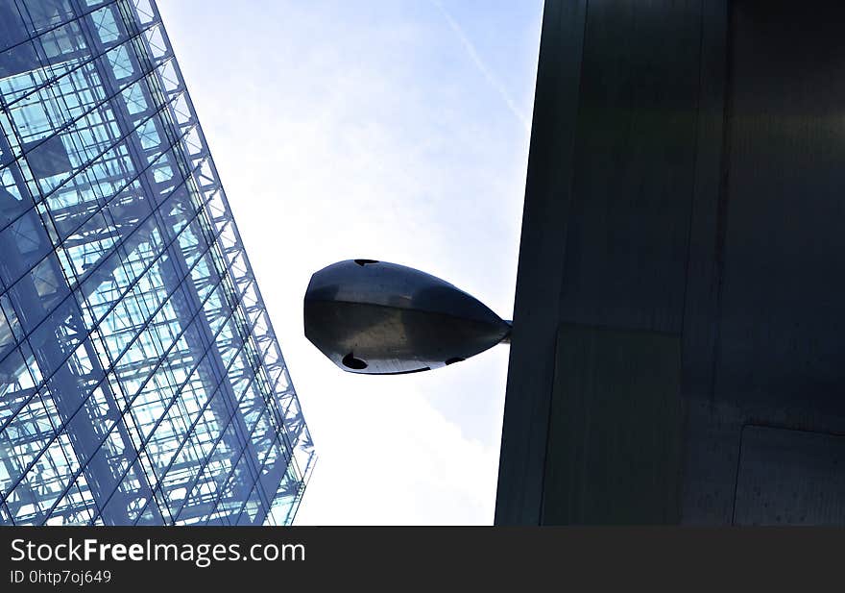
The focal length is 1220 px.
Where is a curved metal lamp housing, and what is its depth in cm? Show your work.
Position in the image: (395, 319)
Edges: (304, 306), (508, 334)
Apparent size = √((508 - 304)² + (334 - 306)²) = 206 px
Real size ≈ 75.0 cm
Depth = focal length · real size / apparent size = 1220 · 75.0 / 206 = 444.2 cm
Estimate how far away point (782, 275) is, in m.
3.574
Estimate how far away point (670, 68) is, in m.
3.875
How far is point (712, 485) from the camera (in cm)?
343.9
